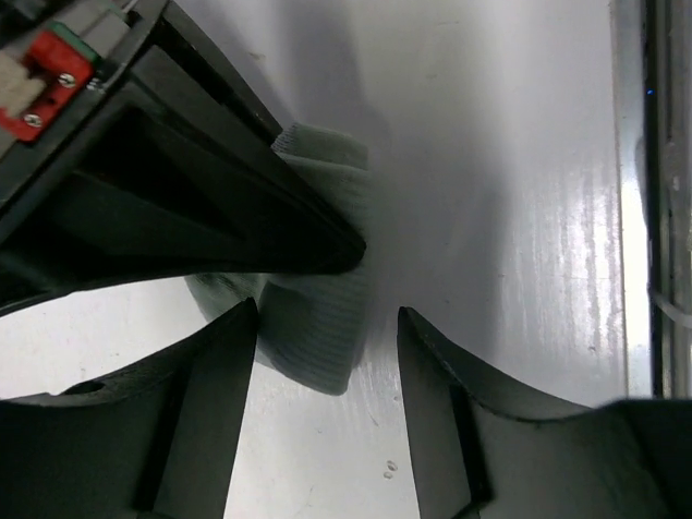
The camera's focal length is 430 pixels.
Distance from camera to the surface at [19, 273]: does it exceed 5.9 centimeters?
Yes

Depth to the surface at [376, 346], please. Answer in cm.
16.0 centimeters

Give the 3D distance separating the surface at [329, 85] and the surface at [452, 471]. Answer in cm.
12.2 centimeters

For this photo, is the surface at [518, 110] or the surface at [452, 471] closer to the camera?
The surface at [452, 471]

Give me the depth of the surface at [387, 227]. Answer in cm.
14.9 centimeters

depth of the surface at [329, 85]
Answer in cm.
14.4 centimeters

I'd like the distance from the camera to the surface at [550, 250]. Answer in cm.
13.4 centimeters

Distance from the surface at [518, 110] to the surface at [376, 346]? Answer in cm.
9.3 centimeters

